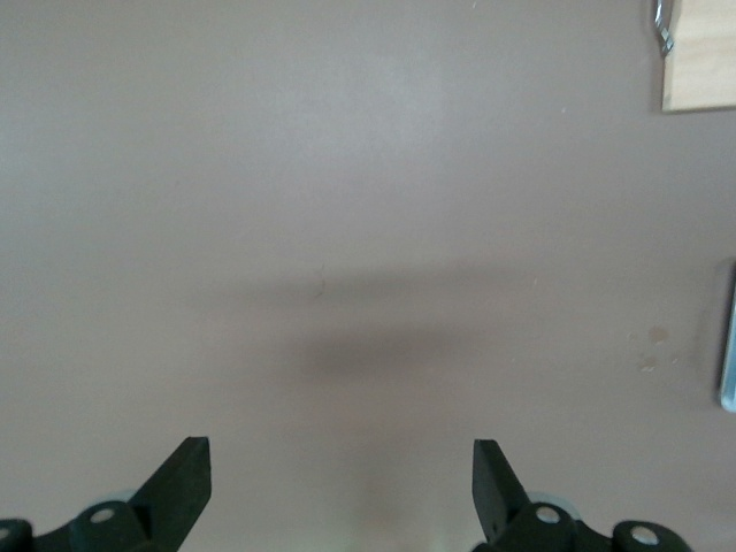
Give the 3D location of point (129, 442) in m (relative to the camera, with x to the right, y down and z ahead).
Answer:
(-0.331, 0.220, 0.604)

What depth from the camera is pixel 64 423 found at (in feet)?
1.964

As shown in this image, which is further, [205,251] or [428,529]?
[428,529]

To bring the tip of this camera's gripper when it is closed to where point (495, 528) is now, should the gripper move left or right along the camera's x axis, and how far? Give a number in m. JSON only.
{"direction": "right", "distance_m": 0.045}

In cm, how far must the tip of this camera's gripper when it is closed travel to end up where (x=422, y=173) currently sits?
41.1

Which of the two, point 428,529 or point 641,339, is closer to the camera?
point 641,339

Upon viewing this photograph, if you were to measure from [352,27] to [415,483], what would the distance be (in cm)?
57.9

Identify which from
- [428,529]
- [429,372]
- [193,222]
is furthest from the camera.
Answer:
[428,529]

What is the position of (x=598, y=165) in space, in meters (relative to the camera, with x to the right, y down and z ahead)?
(0.266, -0.136, 0.518)

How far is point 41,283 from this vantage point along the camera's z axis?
1.826ft

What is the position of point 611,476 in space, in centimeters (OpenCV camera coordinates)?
(32.9, 26.8, 60.6)

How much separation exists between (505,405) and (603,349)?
144 mm

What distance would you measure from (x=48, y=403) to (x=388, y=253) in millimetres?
497

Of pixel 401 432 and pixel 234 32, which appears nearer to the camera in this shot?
pixel 234 32

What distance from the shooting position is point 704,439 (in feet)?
1.942

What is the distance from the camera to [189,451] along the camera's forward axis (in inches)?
5.30

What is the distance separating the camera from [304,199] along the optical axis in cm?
53.1

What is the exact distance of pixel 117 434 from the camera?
601mm

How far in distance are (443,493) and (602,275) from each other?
361 mm

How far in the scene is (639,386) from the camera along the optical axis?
57.7 cm

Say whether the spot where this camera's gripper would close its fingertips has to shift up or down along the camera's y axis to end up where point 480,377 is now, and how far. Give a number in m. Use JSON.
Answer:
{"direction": "down", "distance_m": 0.063}

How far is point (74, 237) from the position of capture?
1.784 ft

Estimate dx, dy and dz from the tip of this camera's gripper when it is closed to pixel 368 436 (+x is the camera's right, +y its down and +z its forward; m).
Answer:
(0.006, 0.146, 0.433)

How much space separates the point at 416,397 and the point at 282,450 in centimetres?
19.8

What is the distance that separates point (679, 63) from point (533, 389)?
1.352ft

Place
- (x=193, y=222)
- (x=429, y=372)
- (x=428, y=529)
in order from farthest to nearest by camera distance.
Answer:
(x=428, y=529) > (x=429, y=372) > (x=193, y=222)

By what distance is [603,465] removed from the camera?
60.2 centimetres
